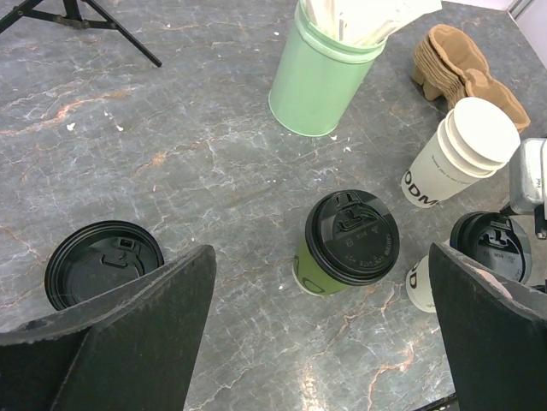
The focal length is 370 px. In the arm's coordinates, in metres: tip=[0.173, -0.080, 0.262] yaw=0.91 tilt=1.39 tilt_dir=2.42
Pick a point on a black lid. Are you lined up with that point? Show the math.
Black lid: pixel (350, 230)
Where the gripper would land, going straight down: (237, 345)
Error right in the picture ≈ 0.075 m
Error up in the picture ≈ 0.084 m
Picture right, in the arm's axes = (cos(yaw), sin(yaw)) = (cos(0.91), sin(0.91)) = (0.614, 0.790)
Picture up, in the arm's axes = (-sin(yaw), cos(yaw)) = (-0.790, 0.614)
Move = error right * picture right + error up * picture up = 0.075 * (0.614, 0.790) + 0.084 * (-0.790, 0.614) = (-0.020, 0.111) m
Goal = tip + move = (0.173, -0.080) + (-0.020, 0.111) = (0.153, 0.031) m
Length of the move = sqrt((-0.020)^2 + 0.111^2) = 0.113 m
Lined up (within 0.02 m)? 0.113 >= 0.02, so no
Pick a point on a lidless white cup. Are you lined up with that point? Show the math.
Lidless white cup: pixel (472, 145)
Where the gripper would land, going straight down: (237, 345)
Error right in the picture ≈ 0.208 m
Error up in the picture ≈ 0.189 m
Picture right, in the arm's axes = (cos(yaw), sin(yaw)) = (cos(0.91), sin(0.91)) = (0.614, 0.790)
Picture up, in the arm's axes = (-sin(yaw), cos(yaw)) = (-0.790, 0.614)
Move = error right * picture right + error up * picture up = 0.208 * (0.614, 0.790) + 0.189 * (-0.790, 0.614) = (-0.022, 0.280) m
Goal = tip + move = (0.173, -0.080) + (-0.022, 0.280) = (0.151, 0.200) m
Length of the move = sqrt((-0.022)^2 + 0.280^2) = 0.281 m
Lined up (within 0.02 m)? 0.281 >= 0.02, so no
